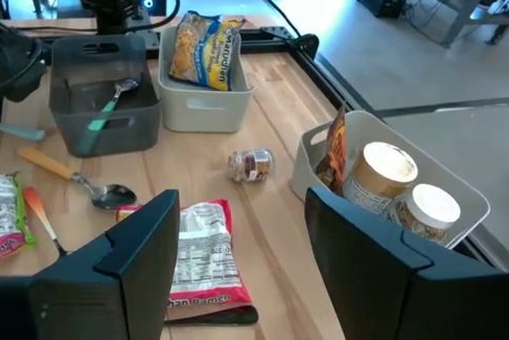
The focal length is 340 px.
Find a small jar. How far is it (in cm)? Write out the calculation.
Location: (251, 165)
Edge pixels: (227, 168), (273, 163)
Size in pixels = sqrt((273 - 227)^2 + (168 - 163)^2) = 46 px
True size: about 6.2 cm
Distance from the camera = focal length * true size / size in pixels = 340 * 6.2 / 46 = 45.8 cm
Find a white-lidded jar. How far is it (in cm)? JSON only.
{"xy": [424, 210], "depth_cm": 31.9}
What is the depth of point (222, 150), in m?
0.506
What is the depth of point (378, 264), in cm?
7.3
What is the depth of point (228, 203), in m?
0.400
